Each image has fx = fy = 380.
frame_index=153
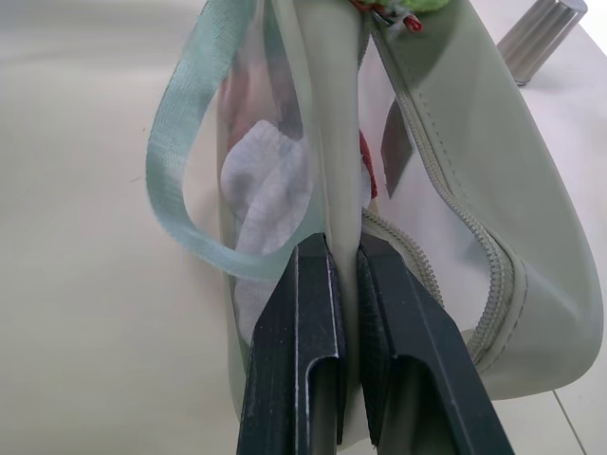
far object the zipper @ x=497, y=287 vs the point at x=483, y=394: zipper @ x=497, y=287
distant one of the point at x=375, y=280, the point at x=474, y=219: point at x=474, y=219
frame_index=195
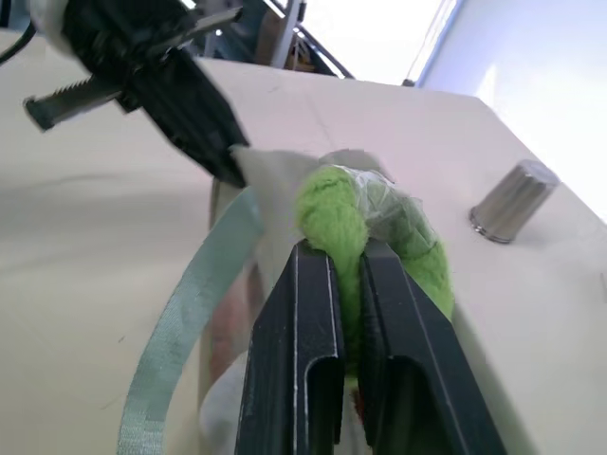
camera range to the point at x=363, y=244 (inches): 3.2
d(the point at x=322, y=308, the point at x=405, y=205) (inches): 2.1
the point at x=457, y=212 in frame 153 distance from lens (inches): 4.2
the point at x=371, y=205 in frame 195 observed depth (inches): 3.9
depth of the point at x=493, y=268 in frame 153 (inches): 3.5
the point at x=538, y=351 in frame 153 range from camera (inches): 3.4
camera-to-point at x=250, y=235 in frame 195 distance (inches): 5.8
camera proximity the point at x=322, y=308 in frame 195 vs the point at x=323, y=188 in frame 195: point at x=322, y=308 in frame 195
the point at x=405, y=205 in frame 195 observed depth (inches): 4.1
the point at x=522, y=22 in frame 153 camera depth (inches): 16.9
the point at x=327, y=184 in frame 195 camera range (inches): 3.5
